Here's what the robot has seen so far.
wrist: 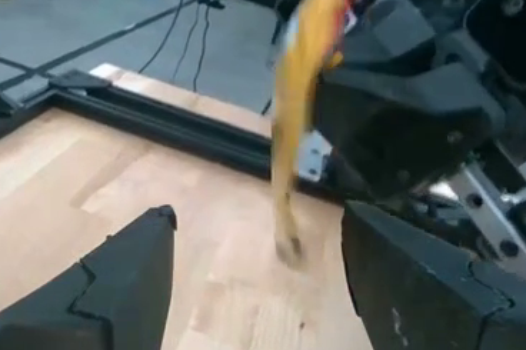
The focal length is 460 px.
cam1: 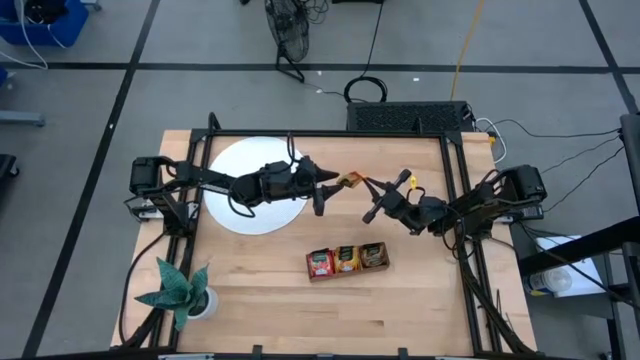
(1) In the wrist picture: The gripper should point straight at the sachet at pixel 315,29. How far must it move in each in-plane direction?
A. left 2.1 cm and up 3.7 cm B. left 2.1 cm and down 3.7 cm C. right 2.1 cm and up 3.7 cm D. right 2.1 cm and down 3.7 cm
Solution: C
